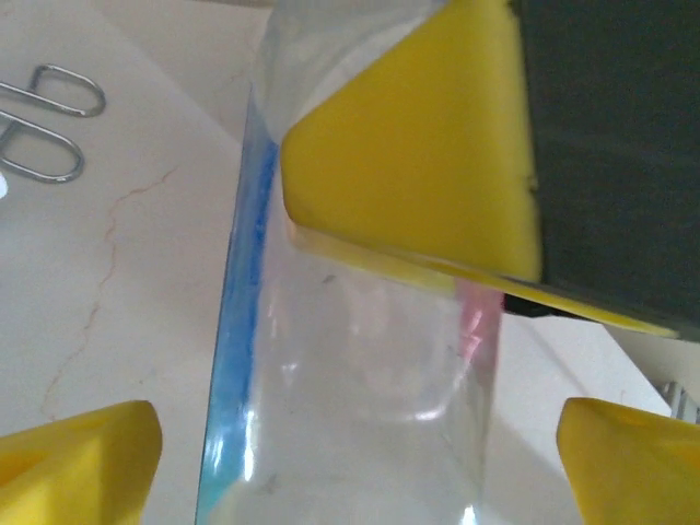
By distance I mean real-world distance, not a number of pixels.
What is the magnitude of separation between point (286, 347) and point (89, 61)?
28.3 cm

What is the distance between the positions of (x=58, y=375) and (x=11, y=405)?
22 mm

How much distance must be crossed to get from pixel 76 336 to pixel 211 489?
11.3cm

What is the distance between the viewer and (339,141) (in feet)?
0.20

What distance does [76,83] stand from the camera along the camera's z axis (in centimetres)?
32.8

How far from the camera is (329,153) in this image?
0.200 feet

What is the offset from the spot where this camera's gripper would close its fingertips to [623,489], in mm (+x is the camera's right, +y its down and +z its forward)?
(45, 4, -20)

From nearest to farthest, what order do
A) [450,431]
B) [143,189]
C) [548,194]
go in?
[548,194] < [143,189] < [450,431]

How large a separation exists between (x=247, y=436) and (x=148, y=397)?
6.1 centimetres

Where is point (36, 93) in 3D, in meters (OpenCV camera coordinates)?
(-0.225, -0.121, 0.305)

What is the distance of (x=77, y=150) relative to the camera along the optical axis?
11.50 inches

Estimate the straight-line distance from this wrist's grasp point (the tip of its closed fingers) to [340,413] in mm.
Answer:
214

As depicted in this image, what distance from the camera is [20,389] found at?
212mm

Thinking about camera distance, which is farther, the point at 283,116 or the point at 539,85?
the point at 283,116

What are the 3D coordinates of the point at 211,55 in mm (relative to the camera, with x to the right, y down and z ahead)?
(-142, -210, 435)

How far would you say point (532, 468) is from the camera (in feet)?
1.18

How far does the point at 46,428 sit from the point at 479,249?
3.22 inches

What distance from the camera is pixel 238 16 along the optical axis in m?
0.50

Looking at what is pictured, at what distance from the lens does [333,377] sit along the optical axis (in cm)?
30.8

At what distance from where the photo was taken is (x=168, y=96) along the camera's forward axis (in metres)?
0.37

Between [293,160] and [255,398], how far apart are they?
0.766 ft

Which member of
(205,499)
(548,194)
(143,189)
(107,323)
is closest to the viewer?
(548,194)

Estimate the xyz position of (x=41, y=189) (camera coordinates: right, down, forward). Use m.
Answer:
(-0.197, -0.046, 0.271)

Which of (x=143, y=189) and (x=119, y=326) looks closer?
(x=119, y=326)

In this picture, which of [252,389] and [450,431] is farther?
[450,431]

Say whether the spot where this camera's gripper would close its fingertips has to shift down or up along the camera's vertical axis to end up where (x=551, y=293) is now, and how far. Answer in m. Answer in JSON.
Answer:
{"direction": "up", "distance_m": 0.031}

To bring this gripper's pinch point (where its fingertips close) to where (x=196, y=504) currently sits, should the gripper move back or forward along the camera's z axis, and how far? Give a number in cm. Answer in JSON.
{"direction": "forward", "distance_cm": 13.1}
